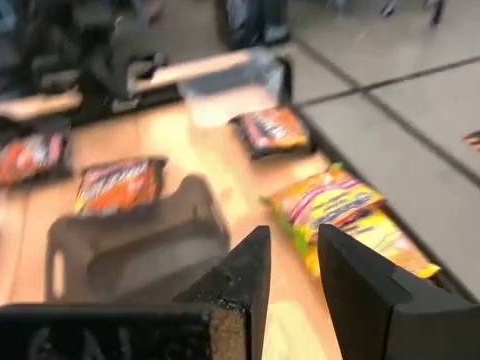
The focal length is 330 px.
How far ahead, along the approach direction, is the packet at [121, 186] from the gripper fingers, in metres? 0.364 metres
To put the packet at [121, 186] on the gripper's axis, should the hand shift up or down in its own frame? down
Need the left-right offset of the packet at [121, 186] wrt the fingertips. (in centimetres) 22.4 centimetres left
